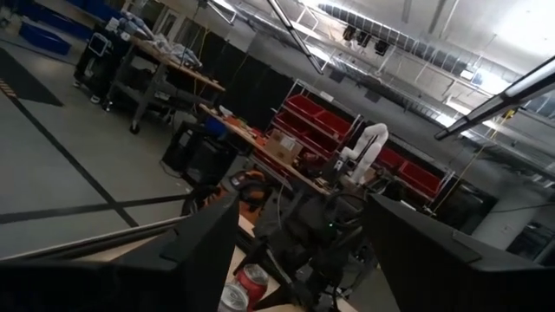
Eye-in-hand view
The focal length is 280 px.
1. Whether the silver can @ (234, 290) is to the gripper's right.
nope
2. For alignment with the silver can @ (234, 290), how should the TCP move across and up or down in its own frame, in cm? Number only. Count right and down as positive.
(-8.4, 30.2)
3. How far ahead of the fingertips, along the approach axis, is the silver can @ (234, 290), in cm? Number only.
25.7
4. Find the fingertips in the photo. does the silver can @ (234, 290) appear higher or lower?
lower
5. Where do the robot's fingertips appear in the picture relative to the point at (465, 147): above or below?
below
